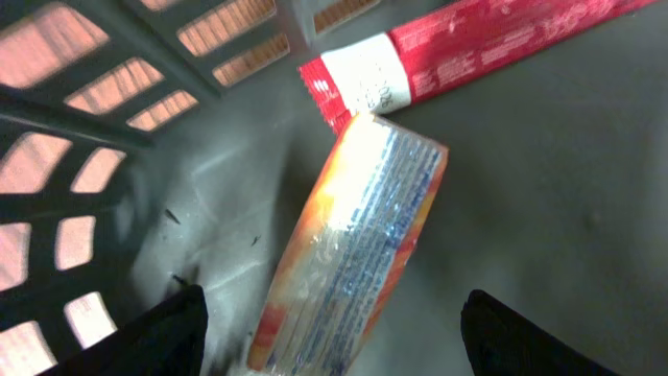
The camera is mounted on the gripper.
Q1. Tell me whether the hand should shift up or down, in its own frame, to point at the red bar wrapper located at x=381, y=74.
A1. Up.

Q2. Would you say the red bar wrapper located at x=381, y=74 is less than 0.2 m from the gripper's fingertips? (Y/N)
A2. Y.

